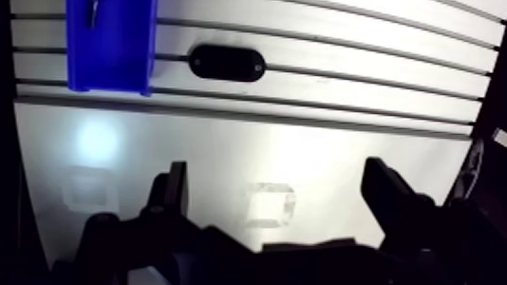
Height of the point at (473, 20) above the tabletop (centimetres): 0.0
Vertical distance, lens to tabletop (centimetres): 48.0
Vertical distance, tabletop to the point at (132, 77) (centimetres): 1.8
